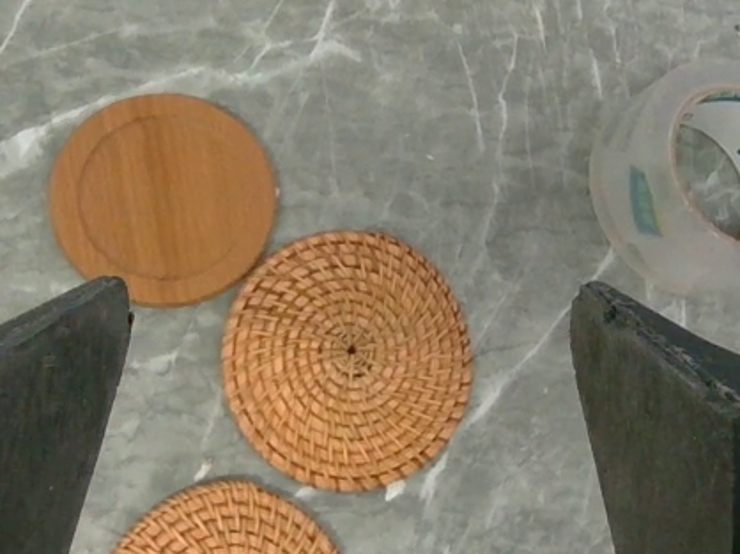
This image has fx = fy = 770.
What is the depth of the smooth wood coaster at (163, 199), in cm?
30.8
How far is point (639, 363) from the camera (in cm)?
10.7
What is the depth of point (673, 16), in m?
0.42
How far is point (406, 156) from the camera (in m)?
0.36
